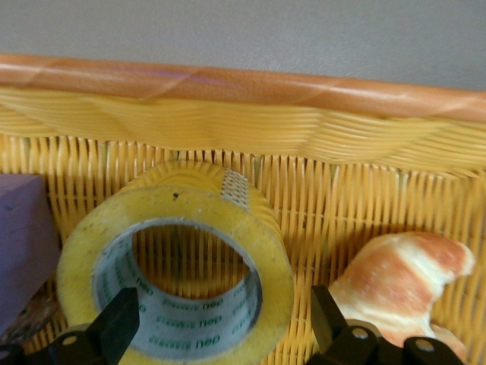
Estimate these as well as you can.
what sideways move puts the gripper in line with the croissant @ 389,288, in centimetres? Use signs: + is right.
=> 8.6
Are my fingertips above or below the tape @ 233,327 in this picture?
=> above
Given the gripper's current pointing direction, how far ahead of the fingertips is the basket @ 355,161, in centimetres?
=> 0.6
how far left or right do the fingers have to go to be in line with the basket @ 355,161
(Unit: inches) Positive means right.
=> 2.8
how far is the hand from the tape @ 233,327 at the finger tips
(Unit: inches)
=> 0.8
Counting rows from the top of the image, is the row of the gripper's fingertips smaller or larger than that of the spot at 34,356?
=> smaller
